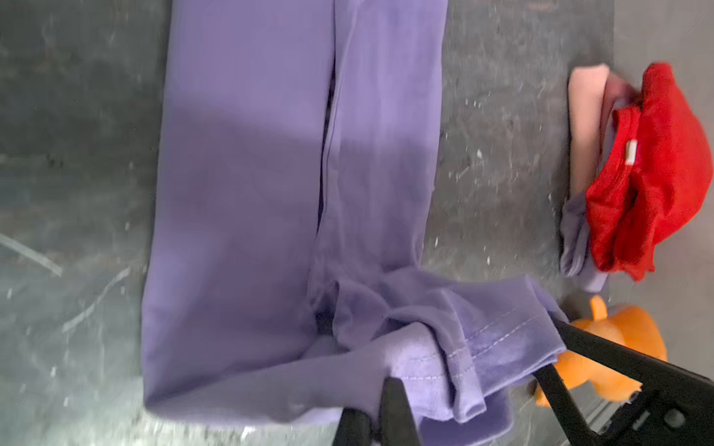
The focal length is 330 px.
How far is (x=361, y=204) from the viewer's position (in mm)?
244

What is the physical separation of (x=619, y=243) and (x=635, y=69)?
37.6 centimetres

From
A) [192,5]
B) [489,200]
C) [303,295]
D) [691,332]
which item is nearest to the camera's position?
[192,5]

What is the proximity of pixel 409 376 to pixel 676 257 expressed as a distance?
672 mm

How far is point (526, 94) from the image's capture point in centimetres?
37.7

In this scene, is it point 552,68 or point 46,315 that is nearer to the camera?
point 46,315

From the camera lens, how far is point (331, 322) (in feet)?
0.731

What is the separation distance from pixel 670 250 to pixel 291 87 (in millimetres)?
678

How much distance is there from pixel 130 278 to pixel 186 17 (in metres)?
0.129

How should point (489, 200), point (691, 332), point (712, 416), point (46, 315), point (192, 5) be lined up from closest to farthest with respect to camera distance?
point (712, 416), point (46, 315), point (192, 5), point (489, 200), point (691, 332)

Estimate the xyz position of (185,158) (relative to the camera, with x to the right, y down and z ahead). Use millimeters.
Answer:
(-90, -32, 180)

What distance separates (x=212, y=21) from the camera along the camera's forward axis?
185mm

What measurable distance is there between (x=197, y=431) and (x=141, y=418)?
0.029m

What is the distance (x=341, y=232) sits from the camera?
23.3 cm

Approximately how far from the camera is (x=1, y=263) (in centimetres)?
14.5

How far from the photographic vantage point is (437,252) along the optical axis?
29.6 cm

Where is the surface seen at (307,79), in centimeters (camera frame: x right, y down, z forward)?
(-3.1, -8.8, 21.7)

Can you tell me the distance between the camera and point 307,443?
9.02 inches

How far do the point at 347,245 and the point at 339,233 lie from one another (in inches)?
0.44

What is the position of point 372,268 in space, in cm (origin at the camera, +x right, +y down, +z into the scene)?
(1.2, 3.1, 24.4)

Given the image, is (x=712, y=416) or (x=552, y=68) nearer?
(x=712, y=416)

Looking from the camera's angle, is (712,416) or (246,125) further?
(246,125)

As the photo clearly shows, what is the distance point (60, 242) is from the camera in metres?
0.155
